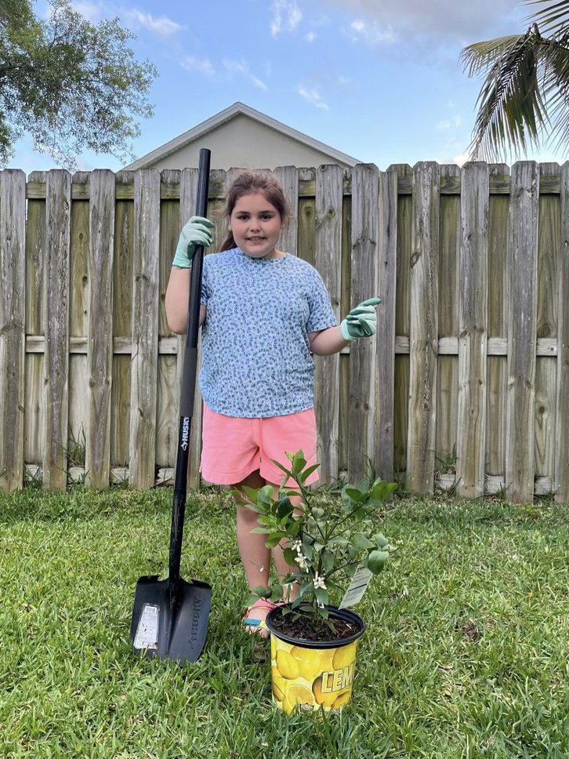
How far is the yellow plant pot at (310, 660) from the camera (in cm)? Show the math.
Endpoints: (328, 607), (328, 711)
True size ~ 27.6 cm
Apparent size = 711 - 607 = 104 px
Focal length ~ 680 px
Depth = focal length * true size / apparent size = 680 * 27.6 / 104 = 180.5 cm
